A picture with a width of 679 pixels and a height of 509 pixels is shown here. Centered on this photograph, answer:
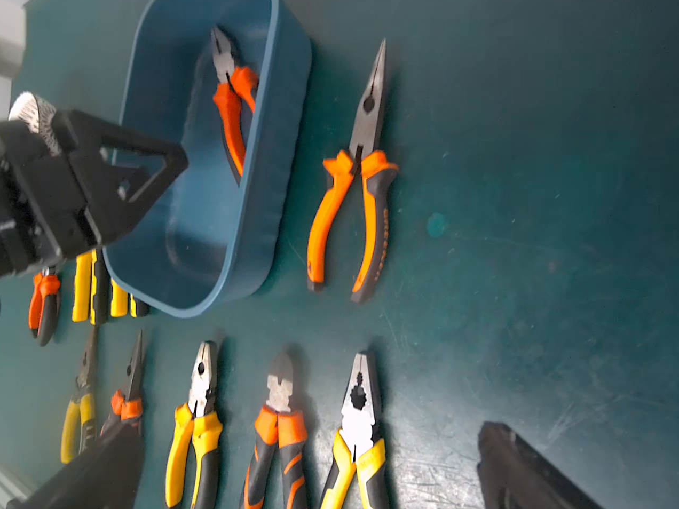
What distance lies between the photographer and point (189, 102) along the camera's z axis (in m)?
0.343

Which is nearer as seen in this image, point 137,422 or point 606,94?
point 606,94

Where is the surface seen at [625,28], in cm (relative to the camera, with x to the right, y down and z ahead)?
(15.0, -11.2, 20.6)

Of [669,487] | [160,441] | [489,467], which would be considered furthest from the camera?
[160,441]

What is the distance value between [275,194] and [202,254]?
0.112 meters

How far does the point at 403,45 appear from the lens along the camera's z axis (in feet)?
0.852

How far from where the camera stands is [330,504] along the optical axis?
0.249 metres

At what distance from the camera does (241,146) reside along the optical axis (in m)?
0.306

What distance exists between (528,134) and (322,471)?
252 mm

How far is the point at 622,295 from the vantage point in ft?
0.655

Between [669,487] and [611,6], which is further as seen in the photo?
[611,6]

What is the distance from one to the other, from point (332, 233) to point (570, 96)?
16.2 cm

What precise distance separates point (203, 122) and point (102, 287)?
220 millimetres

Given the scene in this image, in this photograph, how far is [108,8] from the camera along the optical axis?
0.449 meters

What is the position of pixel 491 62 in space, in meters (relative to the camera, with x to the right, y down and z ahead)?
(0.093, -0.112, 0.234)

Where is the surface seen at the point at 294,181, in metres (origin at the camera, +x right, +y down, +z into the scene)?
(-0.038, -0.057, 0.294)

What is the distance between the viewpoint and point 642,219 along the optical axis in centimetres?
19.8

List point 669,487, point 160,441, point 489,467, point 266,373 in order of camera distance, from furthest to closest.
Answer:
point 160,441 → point 266,373 → point 669,487 → point 489,467

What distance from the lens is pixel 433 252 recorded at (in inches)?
9.52

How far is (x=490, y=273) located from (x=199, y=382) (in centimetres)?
24.7

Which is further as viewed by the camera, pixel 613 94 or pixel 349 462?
pixel 349 462

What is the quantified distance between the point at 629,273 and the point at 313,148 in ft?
0.682

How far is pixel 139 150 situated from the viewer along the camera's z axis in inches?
9.58
